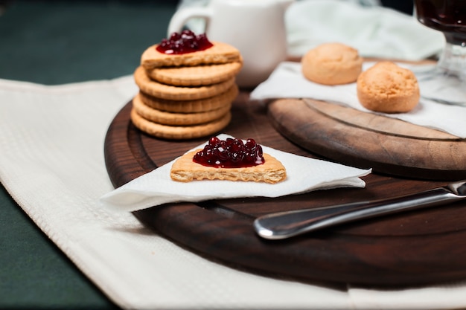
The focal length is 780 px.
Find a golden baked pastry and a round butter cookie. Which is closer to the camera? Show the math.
Golden baked pastry: at (228, 173), depth ~ 45.1 cm
Round butter cookie: at (178, 90), depth ~ 50.8 cm
Compare the depths: 45.1 < 50.8
Closer: golden baked pastry
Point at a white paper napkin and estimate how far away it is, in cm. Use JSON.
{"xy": [214, 189], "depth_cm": 44.1}
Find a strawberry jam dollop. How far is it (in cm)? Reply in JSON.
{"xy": [230, 153], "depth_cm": 45.5}
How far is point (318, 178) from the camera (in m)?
0.448
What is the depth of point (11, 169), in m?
0.509
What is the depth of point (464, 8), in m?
0.520
